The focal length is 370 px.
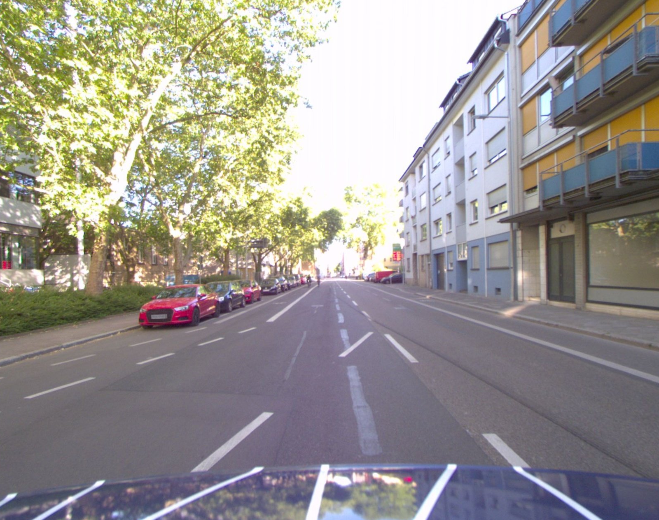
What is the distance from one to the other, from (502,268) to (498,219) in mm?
2518

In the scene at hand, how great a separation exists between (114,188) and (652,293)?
1852cm

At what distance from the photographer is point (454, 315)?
14.5m

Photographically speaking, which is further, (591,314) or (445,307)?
(445,307)

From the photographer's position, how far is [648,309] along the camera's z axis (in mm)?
10388

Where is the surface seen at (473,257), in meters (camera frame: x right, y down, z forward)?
(8.89, -0.09, 23.22)

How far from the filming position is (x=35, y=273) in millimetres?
27027

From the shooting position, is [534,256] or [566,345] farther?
[534,256]

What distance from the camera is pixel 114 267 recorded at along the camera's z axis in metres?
41.5

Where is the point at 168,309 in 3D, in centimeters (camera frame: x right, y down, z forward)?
(-512, 159, 1182)

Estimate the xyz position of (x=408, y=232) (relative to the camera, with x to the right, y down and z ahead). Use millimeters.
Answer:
(8974, -3035, 42558)

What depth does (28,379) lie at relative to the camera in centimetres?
670

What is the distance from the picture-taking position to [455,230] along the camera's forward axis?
1038 inches

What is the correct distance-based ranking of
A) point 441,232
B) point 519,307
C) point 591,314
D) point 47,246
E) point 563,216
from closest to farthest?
point 591,314, point 563,216, point 519,307, point 441,232, point 47,246

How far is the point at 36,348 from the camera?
9.29 metres

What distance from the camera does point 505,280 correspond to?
18.7m

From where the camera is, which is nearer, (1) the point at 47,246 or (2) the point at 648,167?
(2) the point at 648,167

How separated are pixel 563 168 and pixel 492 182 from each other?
8.55 meters

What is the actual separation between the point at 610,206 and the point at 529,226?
5026 mm

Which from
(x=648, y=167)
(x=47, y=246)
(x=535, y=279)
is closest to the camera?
(x=648, y=167)

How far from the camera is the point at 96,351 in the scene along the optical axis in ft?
30.4

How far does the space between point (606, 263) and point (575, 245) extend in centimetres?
115

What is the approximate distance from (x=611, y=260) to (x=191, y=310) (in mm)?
14239
